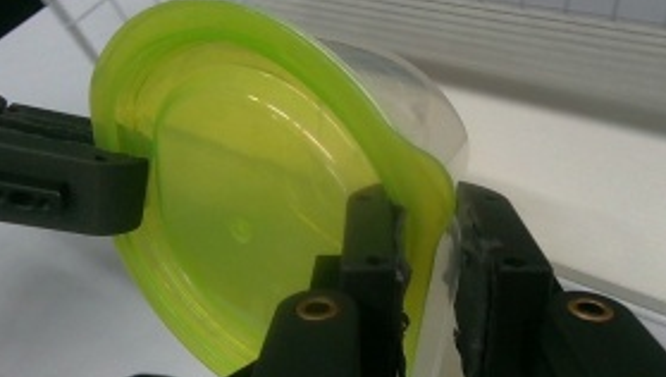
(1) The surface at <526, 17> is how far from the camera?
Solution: 29.0 cm.
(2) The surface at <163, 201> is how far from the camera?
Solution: 16.0 cm.
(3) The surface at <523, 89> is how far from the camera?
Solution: 25.5 cm.
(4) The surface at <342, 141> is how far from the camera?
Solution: 10.9 cm.
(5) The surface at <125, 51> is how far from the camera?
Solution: 13.0 cm.
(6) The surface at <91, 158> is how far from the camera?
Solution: 13.8 cm.
